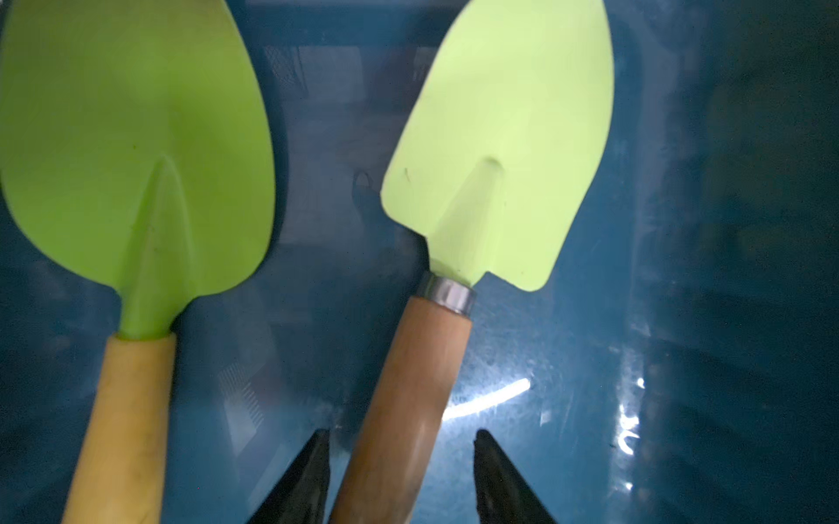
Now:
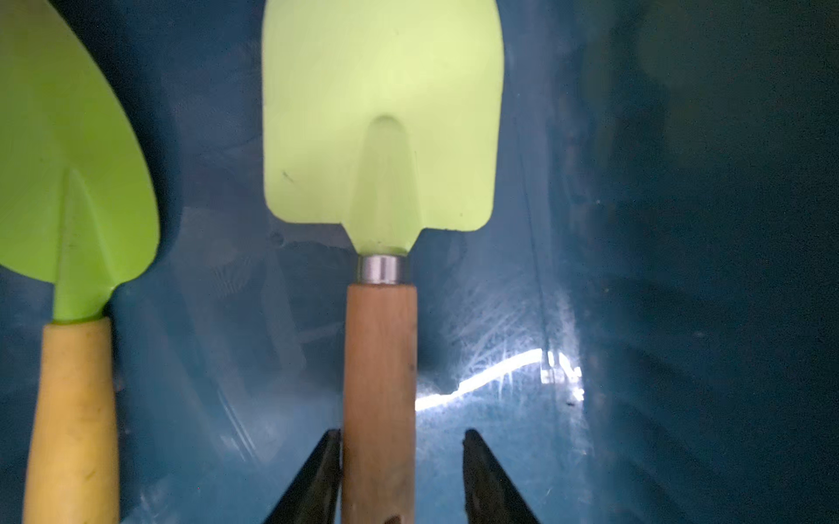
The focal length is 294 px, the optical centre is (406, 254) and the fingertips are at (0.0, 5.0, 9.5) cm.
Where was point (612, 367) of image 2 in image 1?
[666, 422]
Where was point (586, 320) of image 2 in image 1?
[645, 378]
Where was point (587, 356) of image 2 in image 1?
[644, 408]
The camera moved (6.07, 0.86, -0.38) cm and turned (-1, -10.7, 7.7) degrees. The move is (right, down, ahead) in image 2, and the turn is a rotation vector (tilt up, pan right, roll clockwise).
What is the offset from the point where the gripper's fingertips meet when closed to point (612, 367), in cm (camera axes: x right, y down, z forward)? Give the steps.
Same point in image 1: (666, 422)
Lens distortion: small
Corrected for the turn = (666, 422) rotated by (1, 10.7, -7.7) degrees = (808, 405)
Parallax in x = 808 - 612 = 196 px
Pixels from centre = 808 - 406 = 402 px
Depth = (focal length × move right - pixels from centre × move ahead) / parallax = (294 × 6.07 - 402 × (-0.38)) / 196 = (1784.58 - (-152.76)) / 196 = 1937.34 / 196 = 9.9 cm
Right of the camera ≈ 7.0 cm
Down from the camera ≈ 3.6 cm
Offset = (right, down, depth) - fingertips = (7.0, 3.6, 9.9) - (0.0, 5.0, 9.5) = (7.0, -1.4, 0.4) cm
Between the fingers? no
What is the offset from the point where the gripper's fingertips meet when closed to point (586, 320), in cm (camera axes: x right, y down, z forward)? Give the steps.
Same point in image 1: (645, 378)
Lens distortion: small
Corrected for the turn = (645, 378) rotated by (1, 10.7, -7.7) degrees = (770, 353)
Parallax in x = 770 - 586 = 184 px
Pixels from centre = 770 - 406 = 364 px
Depth = (focal length × move right - pixels from centre × move ahead) / parallax = (294 × 6.07 - 364 × (-0.38)) / 184 = (1784.58 - (-138.32)) / 184 = 1922.9 / 184 = 10.5 cm
Right of the camera = (x - centre x) × depth / focal length = (586 - 406) × 10.5 / 294 = 6.4 cm
Down from the camera = (y - centre y) × depth / focal length = (320 - 254) × 10.5 / 294 = 2.4 cm
Offset = (right, down, depth) - fingertips = (6.4, 2.4, 10.5) - (0.0, 5.0, 9.5) = (6.4, -2.6, 1.0) cm
Between the fingers? no
